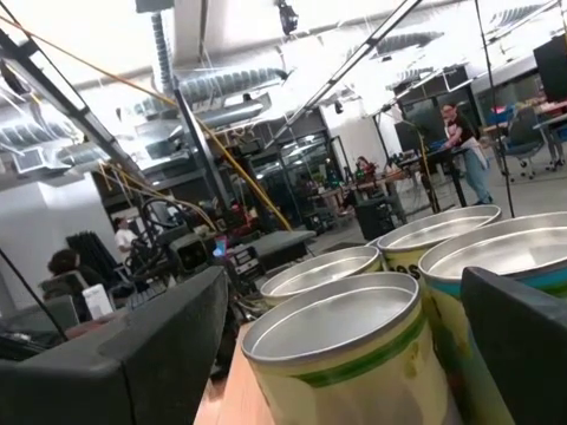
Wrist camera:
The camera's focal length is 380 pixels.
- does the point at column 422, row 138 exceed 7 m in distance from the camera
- no
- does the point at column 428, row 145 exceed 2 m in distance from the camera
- yes
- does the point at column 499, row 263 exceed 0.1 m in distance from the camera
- yes
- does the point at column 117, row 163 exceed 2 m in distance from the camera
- yes
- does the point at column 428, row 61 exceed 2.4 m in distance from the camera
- yes
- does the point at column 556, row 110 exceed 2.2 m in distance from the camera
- yes
